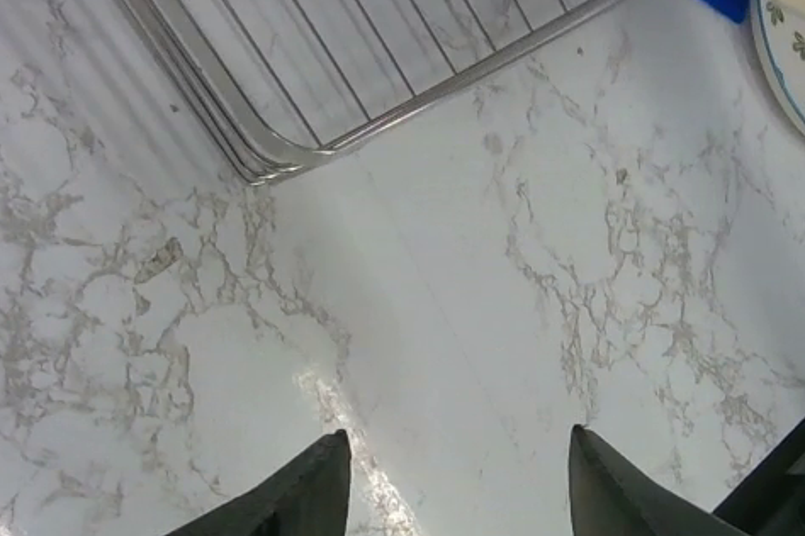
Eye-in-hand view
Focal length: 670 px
does the gripper need to shift right to line up with the dish rack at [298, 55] No
From the tips of the fingers, how far forward along the approach axis is the dish rack? Give it in mm. Tell me briefly. That'd be 250 mm.
